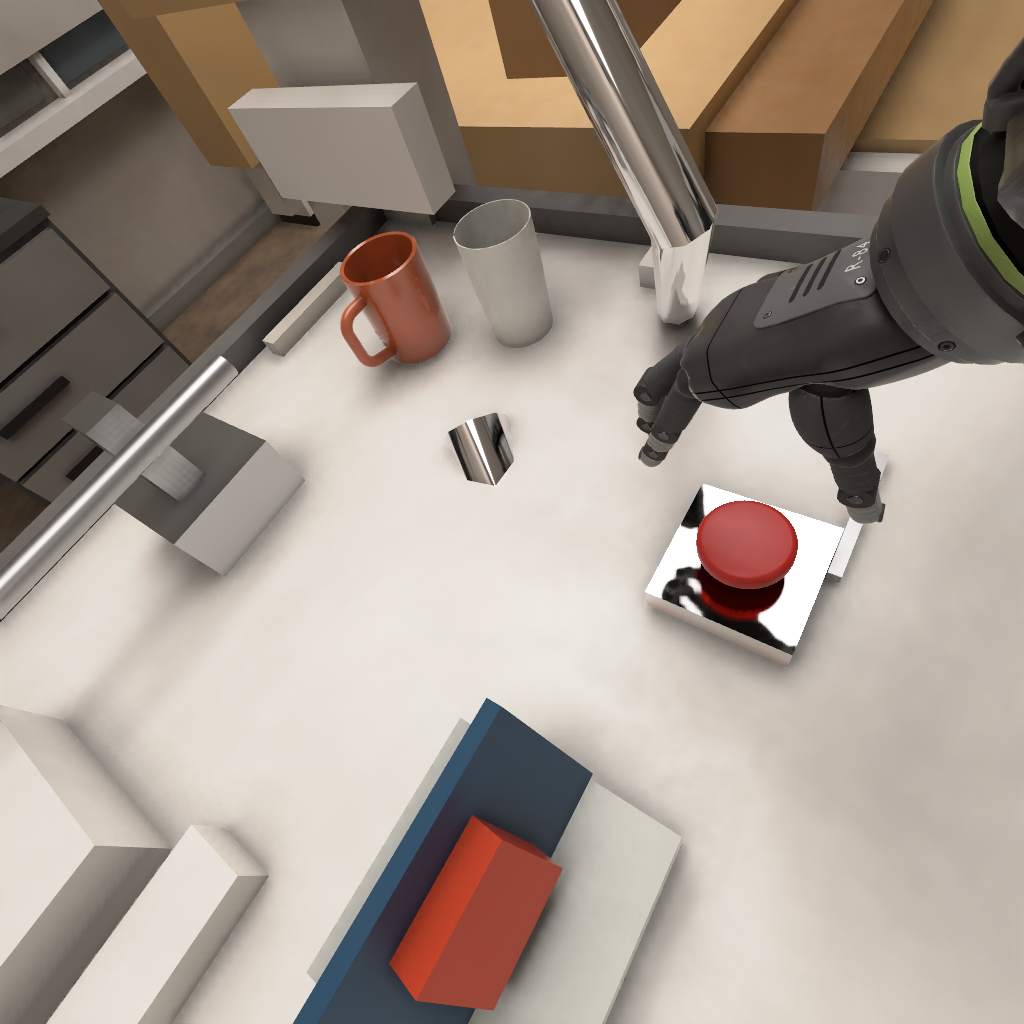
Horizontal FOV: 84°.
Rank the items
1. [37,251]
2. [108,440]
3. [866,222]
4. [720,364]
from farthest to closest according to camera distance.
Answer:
1. [37,251]
2. [866,222]
3. [108,440]
4. [720,364]

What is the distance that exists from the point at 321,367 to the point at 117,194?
249.3 cm

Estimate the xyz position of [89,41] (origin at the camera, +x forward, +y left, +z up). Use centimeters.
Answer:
(208.5, 156.3, 174.0)

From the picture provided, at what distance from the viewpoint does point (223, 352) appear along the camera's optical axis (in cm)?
63.0

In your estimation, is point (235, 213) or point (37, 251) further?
point (235, 213)

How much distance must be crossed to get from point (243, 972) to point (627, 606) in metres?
0.316

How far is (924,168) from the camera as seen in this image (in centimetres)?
14.4

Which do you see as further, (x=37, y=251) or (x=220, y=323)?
(x=220, y=323)

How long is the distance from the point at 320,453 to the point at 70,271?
5.637 ft

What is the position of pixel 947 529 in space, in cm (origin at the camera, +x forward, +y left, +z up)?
(35.4, -27.3, -1.1)

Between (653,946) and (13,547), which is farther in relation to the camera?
(13,547)

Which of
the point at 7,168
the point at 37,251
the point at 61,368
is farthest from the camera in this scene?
the point at 7,168

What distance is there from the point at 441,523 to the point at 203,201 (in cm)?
290.3

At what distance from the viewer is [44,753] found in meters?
0.392

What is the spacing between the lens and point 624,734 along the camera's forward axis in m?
0.341

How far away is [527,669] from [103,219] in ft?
9.430

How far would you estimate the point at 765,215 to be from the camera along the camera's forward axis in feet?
1.668

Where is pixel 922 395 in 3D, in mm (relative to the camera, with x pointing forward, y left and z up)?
(407, -296, 84)

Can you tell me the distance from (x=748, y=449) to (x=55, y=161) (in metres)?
2.859

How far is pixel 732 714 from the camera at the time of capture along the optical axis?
0.331m

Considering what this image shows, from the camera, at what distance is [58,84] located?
6.615 ft

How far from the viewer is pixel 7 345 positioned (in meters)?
1.608

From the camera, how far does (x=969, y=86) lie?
881mm
